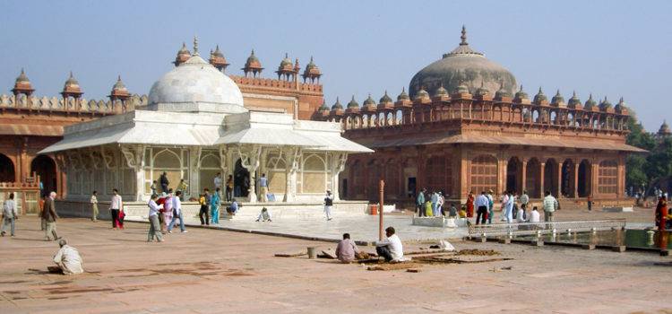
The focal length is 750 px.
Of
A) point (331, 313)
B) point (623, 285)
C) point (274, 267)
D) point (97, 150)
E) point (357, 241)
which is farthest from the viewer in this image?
point (97, 150)

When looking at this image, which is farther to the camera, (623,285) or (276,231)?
(276,231)

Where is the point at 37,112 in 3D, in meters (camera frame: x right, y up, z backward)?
(-15.29, 2.27, -38.12)

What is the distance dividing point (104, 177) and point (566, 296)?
23950 mm

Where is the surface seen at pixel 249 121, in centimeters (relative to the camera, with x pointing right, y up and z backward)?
(-313, 128, -2700)

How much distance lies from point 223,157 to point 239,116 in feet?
5.44

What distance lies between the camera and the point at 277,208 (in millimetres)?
25109

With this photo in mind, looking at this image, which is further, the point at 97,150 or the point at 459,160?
the point at 459,160

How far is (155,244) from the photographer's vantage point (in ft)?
49.5

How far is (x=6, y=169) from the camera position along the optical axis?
3859 cm

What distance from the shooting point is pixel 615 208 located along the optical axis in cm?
3538

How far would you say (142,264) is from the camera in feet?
37.4

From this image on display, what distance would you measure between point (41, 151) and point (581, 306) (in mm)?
30944

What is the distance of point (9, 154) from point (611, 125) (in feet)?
108

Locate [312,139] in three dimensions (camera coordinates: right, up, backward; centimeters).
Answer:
(-89, 66, -2802)

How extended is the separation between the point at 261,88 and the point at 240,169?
21.9 m

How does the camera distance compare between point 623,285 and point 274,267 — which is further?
point 274,267

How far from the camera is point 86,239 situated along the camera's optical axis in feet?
52.6

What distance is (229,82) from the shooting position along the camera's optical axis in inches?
1268

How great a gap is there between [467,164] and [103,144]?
16552mm

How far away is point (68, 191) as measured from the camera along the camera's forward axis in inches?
1329

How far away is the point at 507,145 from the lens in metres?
36.0

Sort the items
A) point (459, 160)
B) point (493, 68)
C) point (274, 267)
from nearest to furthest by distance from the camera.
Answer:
point (274, 267), point (459, 160), point (493, 68)
